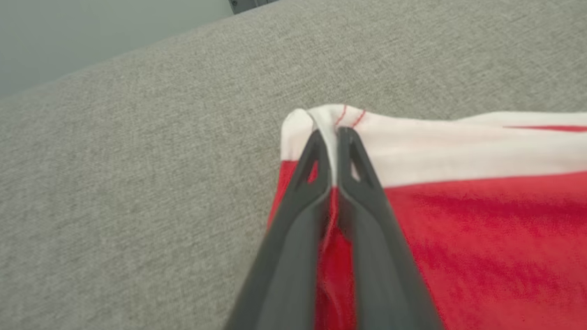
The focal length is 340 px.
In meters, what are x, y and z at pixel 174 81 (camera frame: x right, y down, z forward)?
(-0.056, -0.040, 0.162)

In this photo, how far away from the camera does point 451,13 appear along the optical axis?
0.153 m

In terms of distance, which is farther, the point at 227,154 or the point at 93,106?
the point at 93,106

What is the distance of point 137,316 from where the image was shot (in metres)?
0.104

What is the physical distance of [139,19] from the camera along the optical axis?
45.1 centimetres

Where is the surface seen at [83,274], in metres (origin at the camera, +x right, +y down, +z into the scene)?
(-0.064, 0.033, 0.114)

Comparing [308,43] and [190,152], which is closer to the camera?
[190,152]

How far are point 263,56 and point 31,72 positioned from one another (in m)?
0.447

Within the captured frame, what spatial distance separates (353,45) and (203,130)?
0.077m

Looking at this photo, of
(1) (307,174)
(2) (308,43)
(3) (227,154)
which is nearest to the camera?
(1) (307,174)

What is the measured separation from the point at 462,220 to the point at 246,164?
0.238 ft

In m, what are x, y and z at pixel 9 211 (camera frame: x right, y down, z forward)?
(-0.105, 0.017, 0.134)

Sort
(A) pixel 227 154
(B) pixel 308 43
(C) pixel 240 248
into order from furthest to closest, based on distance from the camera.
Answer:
(B) pixel 308 43 → (A) pixel 227 154 → (C) pixel 240 248

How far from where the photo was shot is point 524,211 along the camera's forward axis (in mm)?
90

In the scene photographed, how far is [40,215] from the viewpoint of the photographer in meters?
0.130

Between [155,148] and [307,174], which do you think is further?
[155,148]

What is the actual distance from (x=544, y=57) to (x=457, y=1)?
0.183ft

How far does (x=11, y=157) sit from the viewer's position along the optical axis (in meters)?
0.153

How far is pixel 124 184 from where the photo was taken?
13.1 cm

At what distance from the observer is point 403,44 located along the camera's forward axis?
0.147 meters

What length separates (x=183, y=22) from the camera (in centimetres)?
47.5

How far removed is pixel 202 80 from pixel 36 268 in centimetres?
9.2
